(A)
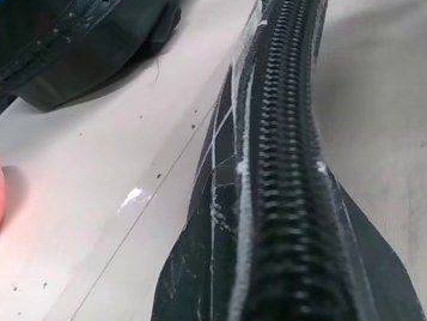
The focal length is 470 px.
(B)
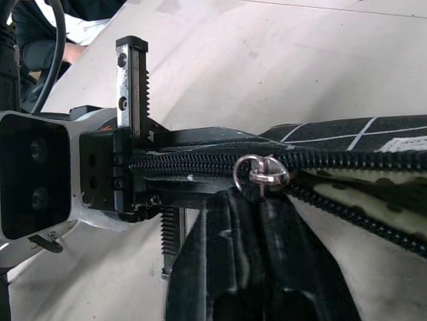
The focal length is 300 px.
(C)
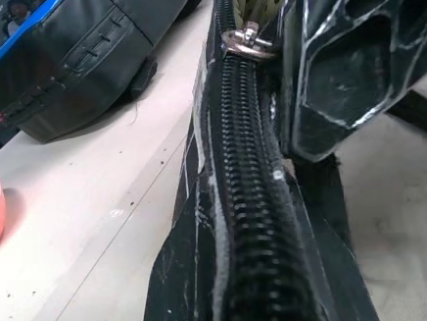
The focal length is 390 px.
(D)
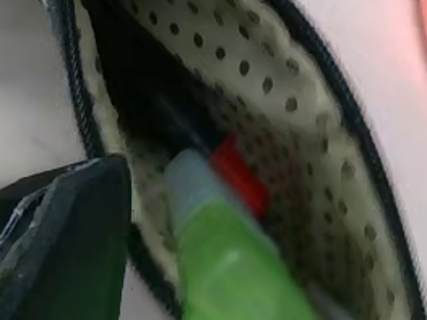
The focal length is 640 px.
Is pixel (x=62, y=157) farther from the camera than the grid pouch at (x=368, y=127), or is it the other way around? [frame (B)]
pixel (x=62, y=157)

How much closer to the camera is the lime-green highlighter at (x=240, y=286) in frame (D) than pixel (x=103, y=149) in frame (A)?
194 mm

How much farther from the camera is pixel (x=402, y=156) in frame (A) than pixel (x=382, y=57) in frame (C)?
102 mm

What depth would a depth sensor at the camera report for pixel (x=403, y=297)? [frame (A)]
about 67 mm

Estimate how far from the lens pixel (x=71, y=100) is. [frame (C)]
about 370 mm

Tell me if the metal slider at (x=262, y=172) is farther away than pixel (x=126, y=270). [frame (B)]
no

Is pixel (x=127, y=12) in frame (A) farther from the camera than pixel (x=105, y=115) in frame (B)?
yes

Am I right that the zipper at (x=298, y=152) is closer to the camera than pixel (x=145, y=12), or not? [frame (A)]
yes

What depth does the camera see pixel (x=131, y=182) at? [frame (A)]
about 270 mm

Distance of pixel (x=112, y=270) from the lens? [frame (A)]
about 217 mm

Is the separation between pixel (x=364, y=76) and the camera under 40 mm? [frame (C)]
no

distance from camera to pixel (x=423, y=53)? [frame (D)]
about 368 mm

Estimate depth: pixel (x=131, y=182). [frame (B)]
about 125 mm

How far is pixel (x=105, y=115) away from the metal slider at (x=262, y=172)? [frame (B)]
about 118 mm

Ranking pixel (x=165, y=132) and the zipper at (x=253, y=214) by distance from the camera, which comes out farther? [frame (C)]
pixel (x=165, y=132)

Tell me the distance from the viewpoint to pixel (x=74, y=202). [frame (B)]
about 133 mm

